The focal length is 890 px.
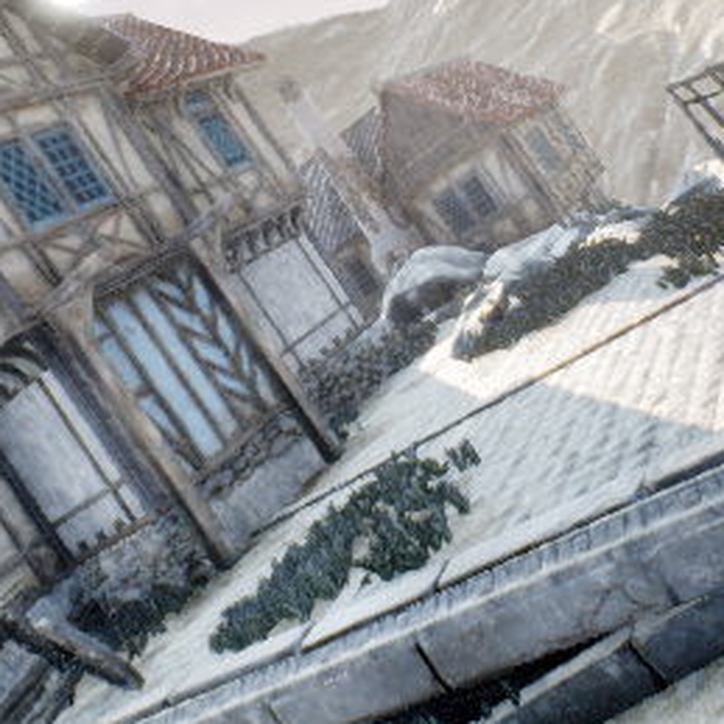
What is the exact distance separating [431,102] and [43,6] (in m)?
13.0

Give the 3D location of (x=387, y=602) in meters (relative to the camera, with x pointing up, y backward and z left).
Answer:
(-1.63, -6.76, -0.19)

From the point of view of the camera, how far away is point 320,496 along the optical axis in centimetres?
1201

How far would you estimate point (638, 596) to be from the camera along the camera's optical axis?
529 cm

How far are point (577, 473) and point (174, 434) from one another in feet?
23.5

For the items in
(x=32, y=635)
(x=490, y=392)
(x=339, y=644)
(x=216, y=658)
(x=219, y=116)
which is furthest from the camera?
(x=219, y=116)

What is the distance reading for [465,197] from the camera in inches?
994

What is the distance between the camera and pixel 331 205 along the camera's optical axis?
93.9 ft

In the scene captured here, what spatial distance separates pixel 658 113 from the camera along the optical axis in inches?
2123

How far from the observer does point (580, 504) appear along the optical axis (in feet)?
19.5

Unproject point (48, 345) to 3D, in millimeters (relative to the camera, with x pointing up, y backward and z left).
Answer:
(302, -11812, 4018)

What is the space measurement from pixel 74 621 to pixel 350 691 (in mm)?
7435

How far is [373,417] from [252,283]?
3842 millimetres

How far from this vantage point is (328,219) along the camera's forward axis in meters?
28.6

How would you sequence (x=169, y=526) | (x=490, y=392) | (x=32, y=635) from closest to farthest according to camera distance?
(x=32, y=635) → (x=490, y=392) → (x=169, y=526)

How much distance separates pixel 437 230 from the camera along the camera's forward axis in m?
26.0

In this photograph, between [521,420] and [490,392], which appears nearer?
[521,420]

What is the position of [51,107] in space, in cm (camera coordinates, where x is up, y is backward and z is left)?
(385, -1309, 465)

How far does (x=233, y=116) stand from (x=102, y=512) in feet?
28.1

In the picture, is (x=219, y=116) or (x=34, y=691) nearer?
(x=34, y=691)

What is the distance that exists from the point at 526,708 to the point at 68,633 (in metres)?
4.89

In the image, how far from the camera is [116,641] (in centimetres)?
1175

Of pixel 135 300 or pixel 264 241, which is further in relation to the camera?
pixel 264 241
